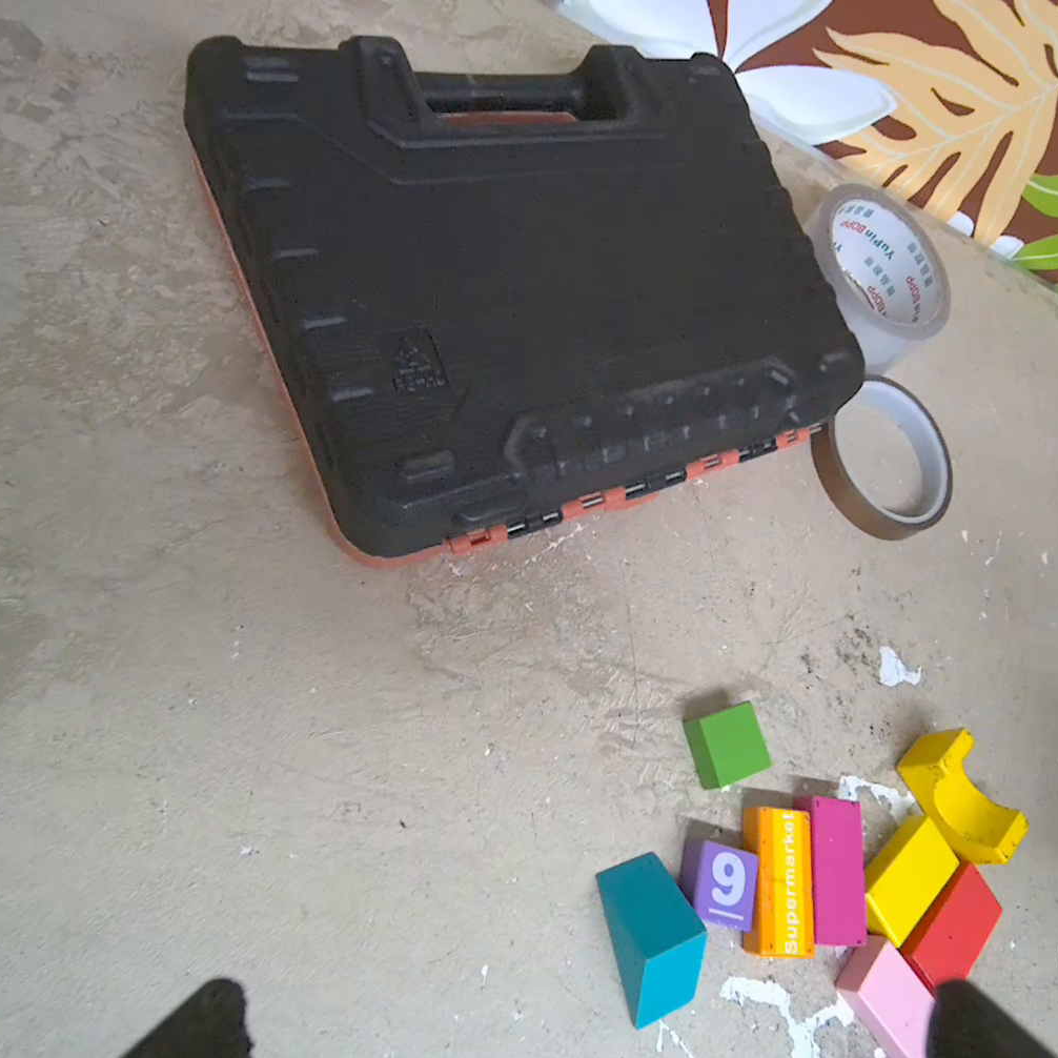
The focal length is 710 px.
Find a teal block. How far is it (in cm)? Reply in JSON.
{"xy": [651, 917], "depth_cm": 28.1}
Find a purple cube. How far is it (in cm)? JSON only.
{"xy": [721, 870], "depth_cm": 30.0}
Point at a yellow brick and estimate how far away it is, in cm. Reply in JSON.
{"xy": [777, 830], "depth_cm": 31.7}
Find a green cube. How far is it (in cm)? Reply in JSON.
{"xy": [729, 747], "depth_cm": 32.0}
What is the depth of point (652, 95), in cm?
33.9
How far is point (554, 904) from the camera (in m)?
0.286
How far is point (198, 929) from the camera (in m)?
0.238
